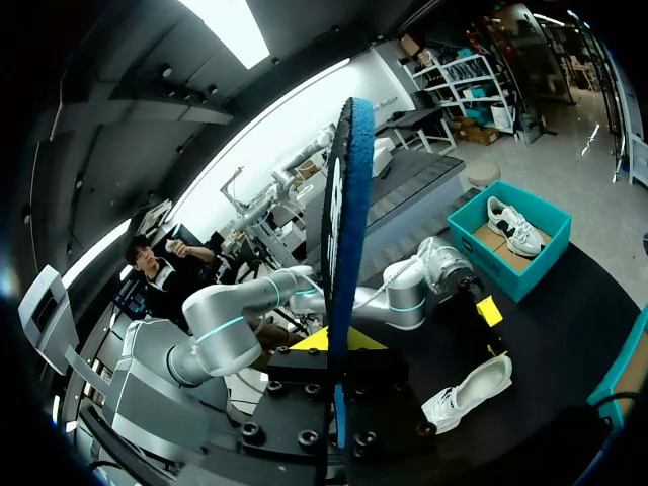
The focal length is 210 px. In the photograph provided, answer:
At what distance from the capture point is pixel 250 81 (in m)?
3.10

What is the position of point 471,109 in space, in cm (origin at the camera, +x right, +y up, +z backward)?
(233.9, 248.6, -264.7)

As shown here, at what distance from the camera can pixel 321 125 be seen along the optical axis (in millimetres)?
3945

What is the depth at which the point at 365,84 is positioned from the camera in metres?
3.59

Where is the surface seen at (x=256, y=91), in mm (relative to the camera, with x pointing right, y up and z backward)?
(-1741, 3287, -3286)

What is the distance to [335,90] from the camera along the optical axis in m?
3.61

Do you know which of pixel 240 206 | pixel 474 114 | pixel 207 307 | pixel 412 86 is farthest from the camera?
pixel 412 86

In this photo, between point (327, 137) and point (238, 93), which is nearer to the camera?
point (327, 137)

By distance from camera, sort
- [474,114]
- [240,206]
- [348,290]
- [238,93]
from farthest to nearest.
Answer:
[238,93] > [474,114] > [240,206] > [348,290]

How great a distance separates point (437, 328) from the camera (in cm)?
57.8

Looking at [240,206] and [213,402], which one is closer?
[213,402]

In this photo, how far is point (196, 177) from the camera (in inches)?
154.10

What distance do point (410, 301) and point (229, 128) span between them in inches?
191.36

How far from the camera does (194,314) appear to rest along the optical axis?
323 mm

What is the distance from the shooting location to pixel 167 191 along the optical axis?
12.594 feet

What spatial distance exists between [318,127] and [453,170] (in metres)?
3.65

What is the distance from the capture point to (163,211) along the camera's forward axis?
347.8 centimetres

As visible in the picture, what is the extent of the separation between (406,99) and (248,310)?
5.09 metres

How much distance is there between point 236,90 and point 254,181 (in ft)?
7.15

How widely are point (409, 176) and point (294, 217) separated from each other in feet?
10.64

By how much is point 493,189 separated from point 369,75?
179.60 inches

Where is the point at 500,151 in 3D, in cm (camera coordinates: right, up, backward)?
(232.9, 142.0, -219.0)

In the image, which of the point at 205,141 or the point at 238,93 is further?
the point at 205,141
